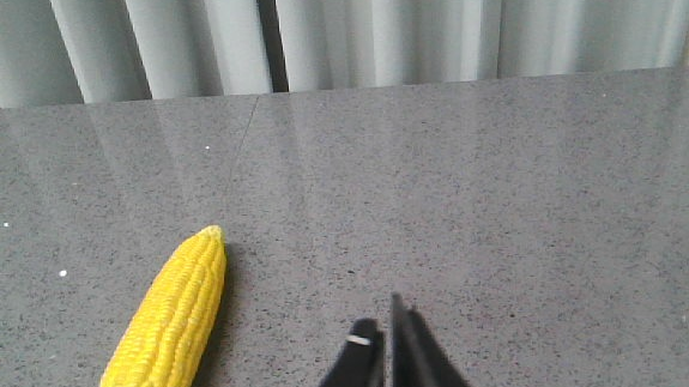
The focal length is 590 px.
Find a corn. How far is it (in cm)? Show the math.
Location: (150, 372)
Opposite edges: (133, 317), (205, 345)
Size in pixels = √((205 − 133)² + (345 − 317)²) = 77 px
True size ≈ 4.6 cm
Depth = focal length × true size ÷ size in pixels = 590 × 4.6 ÷ 77 = 35.2 cm
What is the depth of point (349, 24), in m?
0.726
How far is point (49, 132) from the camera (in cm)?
68.7
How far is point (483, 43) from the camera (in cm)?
72.4
